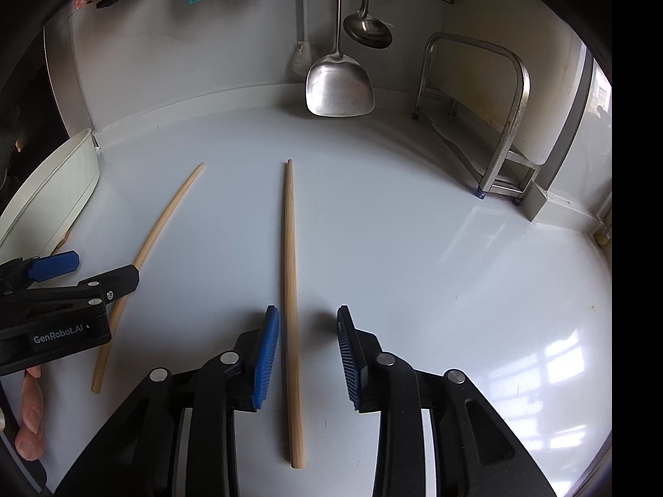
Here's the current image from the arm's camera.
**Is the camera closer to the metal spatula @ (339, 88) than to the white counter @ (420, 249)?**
No.

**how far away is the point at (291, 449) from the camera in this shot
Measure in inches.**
3.5 inches.

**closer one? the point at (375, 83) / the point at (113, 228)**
The point at (113, 228).

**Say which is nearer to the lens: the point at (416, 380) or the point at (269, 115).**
The point at (416, 380).

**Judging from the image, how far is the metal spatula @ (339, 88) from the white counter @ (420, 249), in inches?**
9.6 inches.

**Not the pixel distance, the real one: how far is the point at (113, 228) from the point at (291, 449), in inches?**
9.6 inches.

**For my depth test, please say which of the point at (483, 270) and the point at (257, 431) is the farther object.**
The point at (483, 270).

